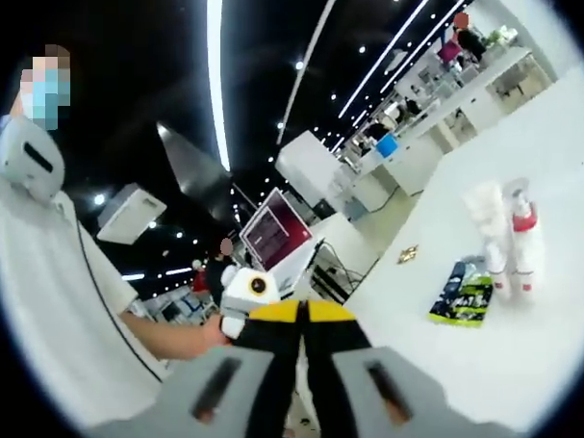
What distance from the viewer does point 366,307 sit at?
0.47 meters

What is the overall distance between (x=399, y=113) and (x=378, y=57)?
62.03 inches

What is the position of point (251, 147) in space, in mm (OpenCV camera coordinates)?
(-882, -1525, 4099)

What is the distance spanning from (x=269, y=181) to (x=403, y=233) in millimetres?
5137

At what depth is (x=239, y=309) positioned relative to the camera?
0.23 m

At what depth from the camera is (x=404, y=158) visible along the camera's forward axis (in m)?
2.40

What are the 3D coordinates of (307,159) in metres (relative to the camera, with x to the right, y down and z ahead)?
(0.366, -1.437, 4.703)

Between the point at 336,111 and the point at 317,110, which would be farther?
the point at 336,111

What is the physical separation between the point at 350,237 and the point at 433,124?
5.646 feet

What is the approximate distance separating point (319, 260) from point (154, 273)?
4644 millimetres

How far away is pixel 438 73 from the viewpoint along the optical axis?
3.01 meters

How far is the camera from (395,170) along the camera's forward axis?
2678 mm

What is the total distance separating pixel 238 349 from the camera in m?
0.06

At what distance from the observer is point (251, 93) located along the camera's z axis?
266.4 centimetres

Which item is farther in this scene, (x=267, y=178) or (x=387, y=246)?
(x=267, y=178)

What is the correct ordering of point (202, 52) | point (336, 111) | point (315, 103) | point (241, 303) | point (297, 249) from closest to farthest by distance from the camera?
point (241, 303) < point (297, 249) < point (202, 52) < point (315, 103) < point (336, 111)

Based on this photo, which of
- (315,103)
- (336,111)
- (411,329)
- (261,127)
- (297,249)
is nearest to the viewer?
(411,329)

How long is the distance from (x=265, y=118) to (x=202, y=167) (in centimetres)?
339.8

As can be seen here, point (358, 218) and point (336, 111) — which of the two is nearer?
point (358, 218)

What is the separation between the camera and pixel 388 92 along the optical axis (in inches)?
175.70

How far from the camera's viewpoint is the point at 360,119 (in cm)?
495.0

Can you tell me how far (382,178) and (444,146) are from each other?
1.53m

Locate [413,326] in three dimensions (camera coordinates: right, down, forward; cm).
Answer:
(22.3, 20.7, 28.9)
